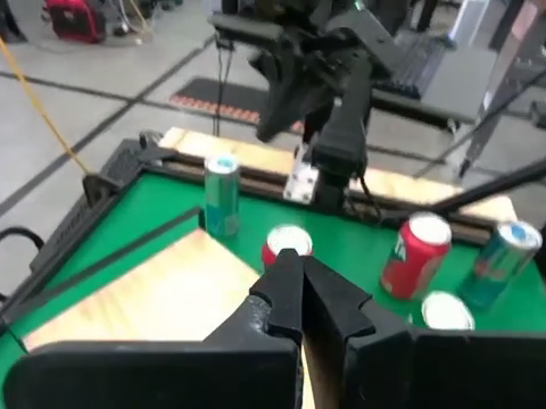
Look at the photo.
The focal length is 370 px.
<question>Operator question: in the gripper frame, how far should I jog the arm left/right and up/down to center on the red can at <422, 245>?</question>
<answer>20.0 cm to the right, then 15.4 cm down</answer>
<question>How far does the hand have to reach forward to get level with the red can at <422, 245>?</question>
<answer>33.6 cm</answer>
